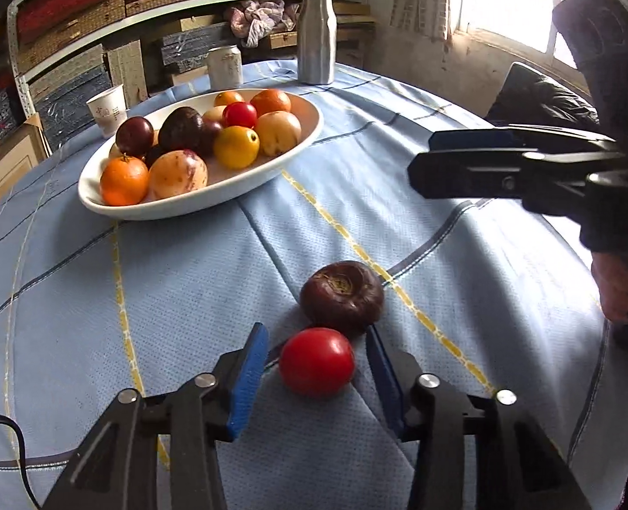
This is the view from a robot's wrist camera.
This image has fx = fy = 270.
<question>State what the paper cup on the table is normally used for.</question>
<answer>It is normally used for holding a drink.</answer>
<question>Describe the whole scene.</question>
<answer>A table covered with a blue cloth holds a white oval dish of assorted round fruit and vegetables, with more produce lying near the gripper's open fingers. A paper cup, a can and a metal bottle stand towards the back of the table. Behind it are cluttered shelves on the left and a bright window on the right.</answer>
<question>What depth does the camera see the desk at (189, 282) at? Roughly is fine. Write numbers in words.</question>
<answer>fifteen centimetres</answer>
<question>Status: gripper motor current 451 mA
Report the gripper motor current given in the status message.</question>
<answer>451 mA</answer>
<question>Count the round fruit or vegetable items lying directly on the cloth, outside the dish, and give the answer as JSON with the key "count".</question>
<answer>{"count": 2}</answer>
